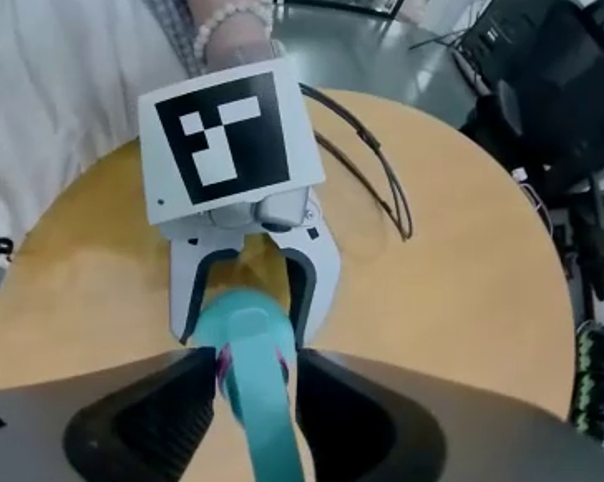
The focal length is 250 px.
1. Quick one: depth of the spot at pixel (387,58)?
160.1 cm
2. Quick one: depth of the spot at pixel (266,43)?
12.8 cm
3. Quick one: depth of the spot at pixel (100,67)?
14.2 cm
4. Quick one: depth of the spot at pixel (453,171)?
37.2 cm
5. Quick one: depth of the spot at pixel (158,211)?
10.8 cm
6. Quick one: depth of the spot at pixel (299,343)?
20.1 cm
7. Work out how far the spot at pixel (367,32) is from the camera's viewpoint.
165.4 cm
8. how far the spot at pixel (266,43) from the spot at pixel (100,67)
15.3 cm
